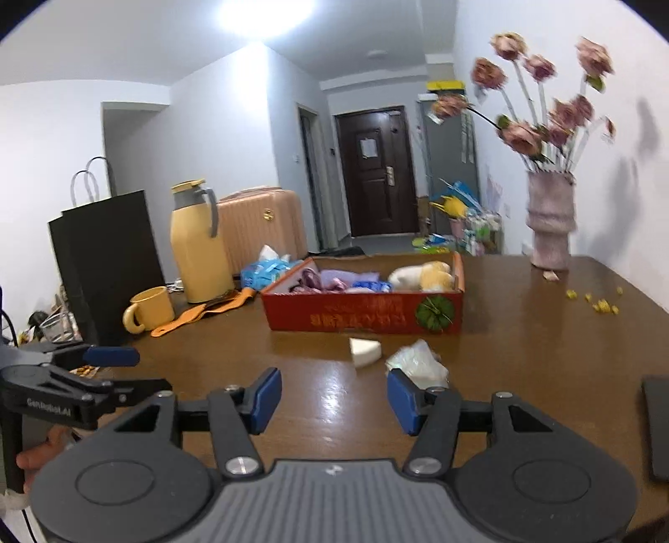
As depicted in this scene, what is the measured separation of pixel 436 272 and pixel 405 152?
4.579 meters

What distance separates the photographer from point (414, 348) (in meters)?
0.317

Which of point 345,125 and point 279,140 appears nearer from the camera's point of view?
point 279,140

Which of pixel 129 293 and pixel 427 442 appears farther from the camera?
pixel 129 293

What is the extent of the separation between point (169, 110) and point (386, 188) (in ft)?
11.274

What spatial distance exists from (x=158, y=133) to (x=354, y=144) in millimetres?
3007

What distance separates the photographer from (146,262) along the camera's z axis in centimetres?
68.7

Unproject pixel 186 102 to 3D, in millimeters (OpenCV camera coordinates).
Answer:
(-1747, -2348, 2790)

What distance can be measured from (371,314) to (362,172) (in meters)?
4.776

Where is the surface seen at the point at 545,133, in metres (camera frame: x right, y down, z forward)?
(0.442, -0.354, 0.470)

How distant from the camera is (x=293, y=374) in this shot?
41.1 centimetres

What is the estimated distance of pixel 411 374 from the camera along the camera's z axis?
0.983ft

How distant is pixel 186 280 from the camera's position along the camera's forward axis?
2.426ft

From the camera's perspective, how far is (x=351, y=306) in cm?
47.0

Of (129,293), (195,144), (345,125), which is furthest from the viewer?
(345,125)

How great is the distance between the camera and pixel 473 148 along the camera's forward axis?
2.658m

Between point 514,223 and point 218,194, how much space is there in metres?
2.899

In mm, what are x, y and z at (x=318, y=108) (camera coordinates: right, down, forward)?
(-247, -2871, 3984)

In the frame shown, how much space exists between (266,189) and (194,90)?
3.162m

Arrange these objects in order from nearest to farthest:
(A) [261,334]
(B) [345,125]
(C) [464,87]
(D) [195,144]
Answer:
(A) [261,334], (C) [464,87], (D) [195,144], (B) [345,125]

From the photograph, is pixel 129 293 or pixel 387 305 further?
pixel 129 293

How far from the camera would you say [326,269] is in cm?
70.5

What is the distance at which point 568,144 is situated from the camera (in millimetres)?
459
